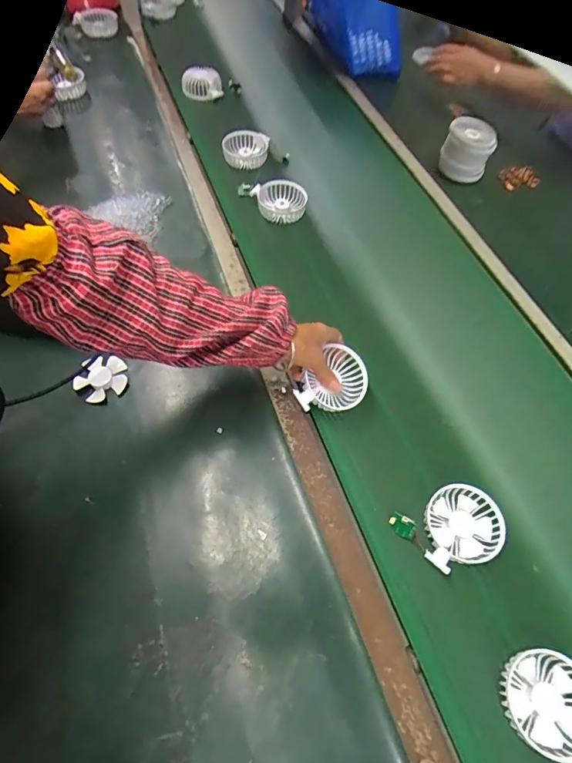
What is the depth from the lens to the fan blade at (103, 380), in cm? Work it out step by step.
Edges: (72, 381), (128, 381)
Real span parallel to the image plane ≈ 8.1 cm
Apparent span = 128 - 72 = 56 px
Focal length ≈ 440 px
Distance = focal length * real span / apparent span = 440 * 8.1 / 56 = 63.6 cm
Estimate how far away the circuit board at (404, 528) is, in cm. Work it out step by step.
Edges: (389, 518), (416, 534)
Real span parallel to the image plane ≈ 3.8 cm
Apparent span = sqrt((416 - 389)^2 + (534 - 518)^2) = 31 px
Distance = focal length * real span / apparent span = 440 * 3.8 / 31 = 53.9 cm
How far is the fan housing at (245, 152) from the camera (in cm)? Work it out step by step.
Edges: (221, 147), (269, 147)
Real span parallel to the image plane ≈ 9.9 cm
Apparent span = 269 - 221 = 48 px
Distance = focal length * real span / apparent span = 440 * 9.9 / 48 = 90.8 cm
